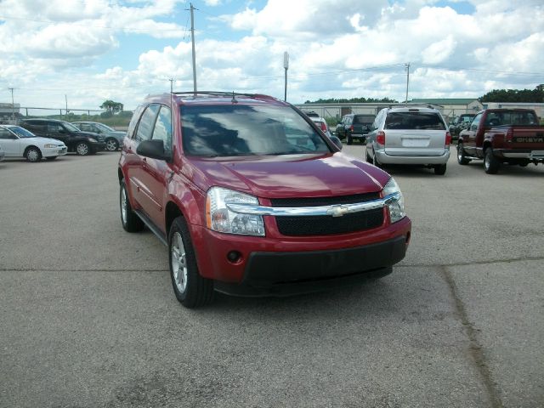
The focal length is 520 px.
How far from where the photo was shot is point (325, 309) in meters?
4.27

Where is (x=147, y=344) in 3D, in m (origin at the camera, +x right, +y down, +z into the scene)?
(-0.88, 1.00, 3.66)

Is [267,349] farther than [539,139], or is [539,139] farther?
[539,139]

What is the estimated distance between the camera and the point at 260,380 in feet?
10.4

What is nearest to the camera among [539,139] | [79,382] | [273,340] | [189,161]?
[79,382]

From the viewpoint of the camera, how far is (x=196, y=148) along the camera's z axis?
4703 millimetres

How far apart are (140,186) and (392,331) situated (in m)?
3.35

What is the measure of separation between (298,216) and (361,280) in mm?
787

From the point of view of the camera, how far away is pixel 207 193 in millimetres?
3924

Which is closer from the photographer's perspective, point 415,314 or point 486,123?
point 415,314

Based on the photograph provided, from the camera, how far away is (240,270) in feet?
12.3

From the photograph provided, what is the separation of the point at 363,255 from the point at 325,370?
3.16 feet

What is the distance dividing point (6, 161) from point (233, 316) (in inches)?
783

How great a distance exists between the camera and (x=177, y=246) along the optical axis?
4457mm

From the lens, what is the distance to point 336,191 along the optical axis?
3879 millimetres

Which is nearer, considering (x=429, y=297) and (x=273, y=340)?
(x=273, y=340)

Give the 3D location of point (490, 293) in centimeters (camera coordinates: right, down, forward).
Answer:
(195, 80, 462)

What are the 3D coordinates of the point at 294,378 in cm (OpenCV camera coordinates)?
(14, 107, 318)

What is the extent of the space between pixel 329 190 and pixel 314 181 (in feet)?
0.54

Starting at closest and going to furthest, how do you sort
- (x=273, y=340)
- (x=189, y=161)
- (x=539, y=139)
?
(x=273, y=340), (x=189, y=161), (x=539, y=139)

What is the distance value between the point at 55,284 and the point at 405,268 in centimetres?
349

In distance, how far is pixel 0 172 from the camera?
52.7 ft

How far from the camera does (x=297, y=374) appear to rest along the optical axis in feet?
10.6
